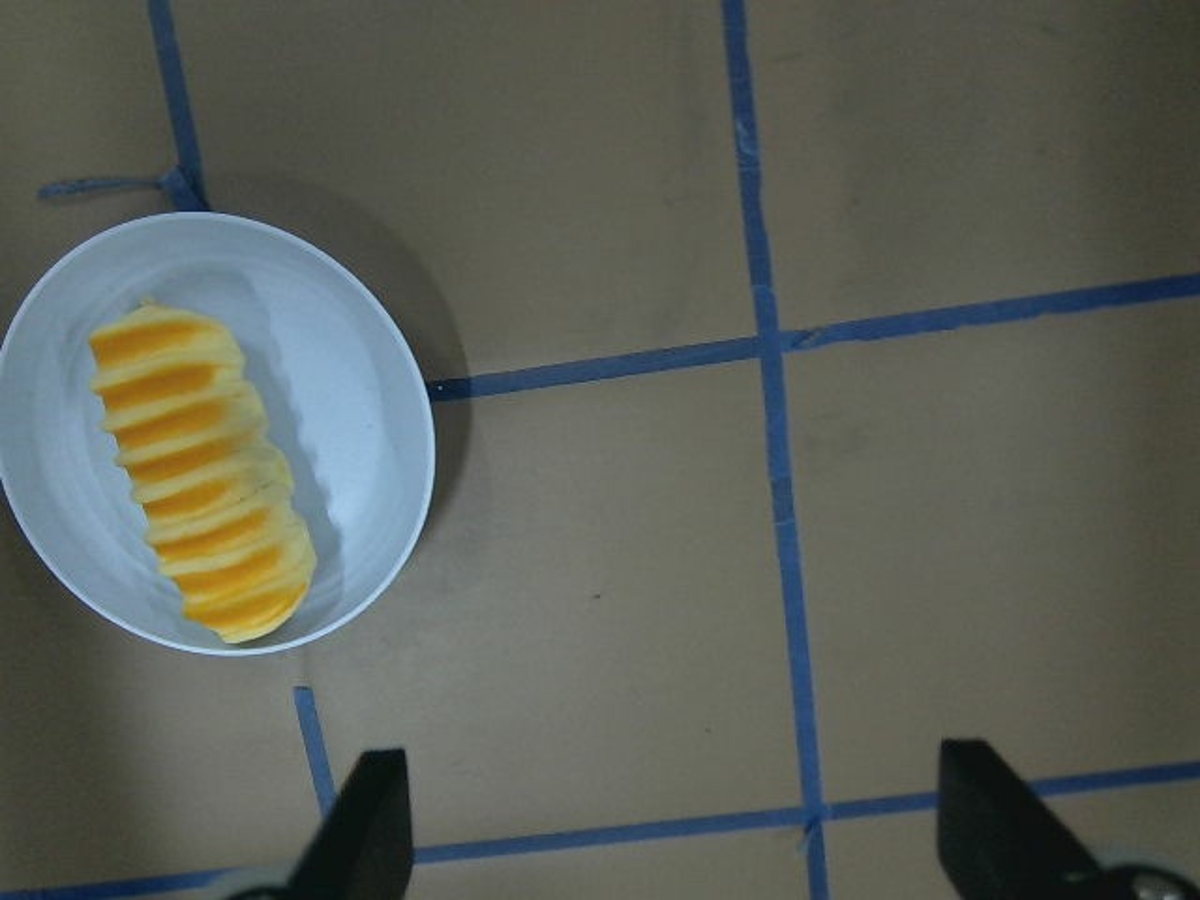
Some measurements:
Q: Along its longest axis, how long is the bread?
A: 0.151 meters
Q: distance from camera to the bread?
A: 0.367 meters
